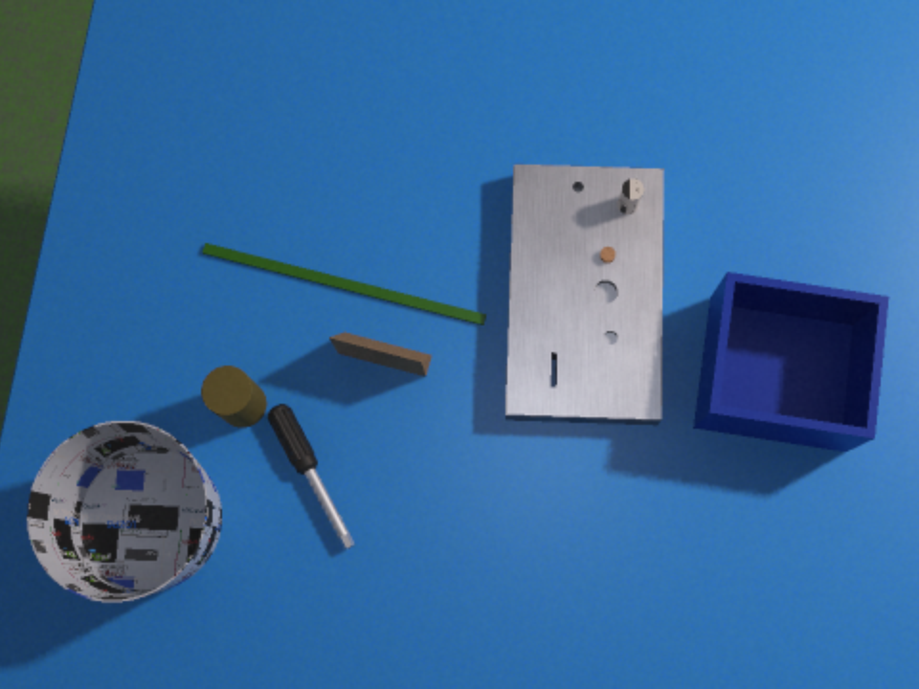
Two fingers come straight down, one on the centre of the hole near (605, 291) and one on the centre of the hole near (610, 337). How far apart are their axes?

approximately 37 millimetres

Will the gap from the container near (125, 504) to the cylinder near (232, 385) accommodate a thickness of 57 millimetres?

no

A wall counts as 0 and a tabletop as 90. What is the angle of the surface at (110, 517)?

approximately 90°

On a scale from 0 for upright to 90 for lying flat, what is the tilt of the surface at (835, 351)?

approximately 90°

